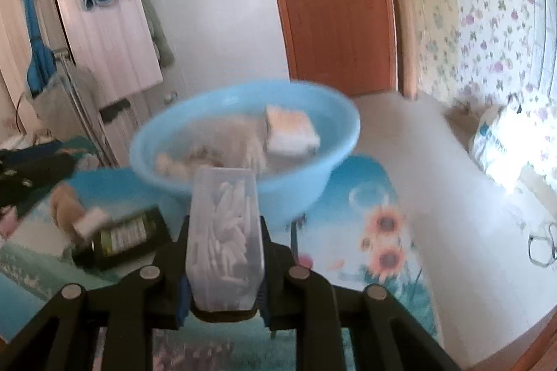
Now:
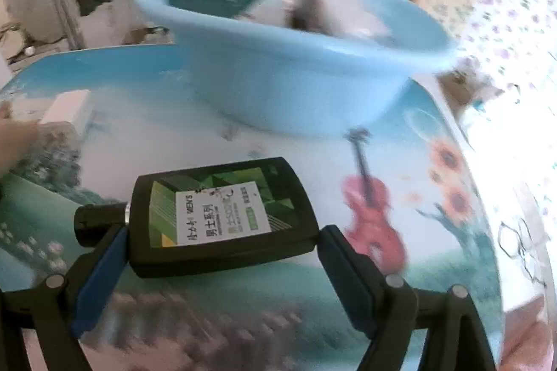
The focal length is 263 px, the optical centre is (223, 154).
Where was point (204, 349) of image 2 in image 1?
[172, 362]
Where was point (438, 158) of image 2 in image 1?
[373, 226]
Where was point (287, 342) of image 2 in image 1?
[222, 361]
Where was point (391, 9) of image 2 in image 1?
[325, 106]
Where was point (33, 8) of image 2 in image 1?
[61, 119]
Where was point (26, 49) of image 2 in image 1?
hidden
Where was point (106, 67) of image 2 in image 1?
[123, 185]
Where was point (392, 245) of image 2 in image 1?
hidden
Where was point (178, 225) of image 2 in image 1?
hidden
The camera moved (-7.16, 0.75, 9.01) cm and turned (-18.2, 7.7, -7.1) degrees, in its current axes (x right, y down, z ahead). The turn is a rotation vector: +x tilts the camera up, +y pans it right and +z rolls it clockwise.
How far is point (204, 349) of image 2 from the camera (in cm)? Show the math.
In image 1: (172, 362)
Lens distortion: too large to triangulate
Depth ≈ 10.0 cm
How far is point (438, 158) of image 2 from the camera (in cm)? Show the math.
In image 1: (373, 226)
Lens distortion: too large to triangulate
Depth ≈ 17.1 cm
